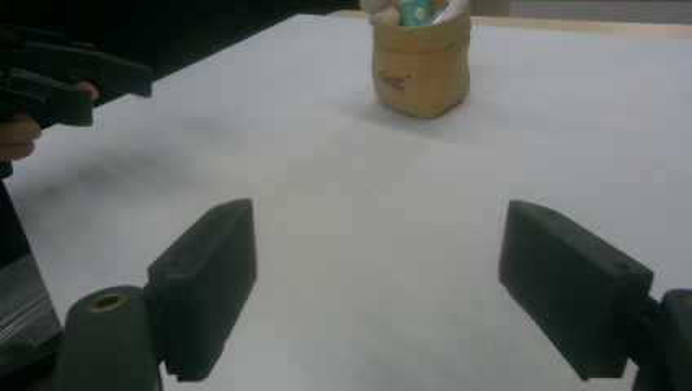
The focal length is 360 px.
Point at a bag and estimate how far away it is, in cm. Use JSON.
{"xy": [421, 64], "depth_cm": 26.9}
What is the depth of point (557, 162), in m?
0.234
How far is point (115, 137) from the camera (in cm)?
38.8
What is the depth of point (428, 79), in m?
0.276
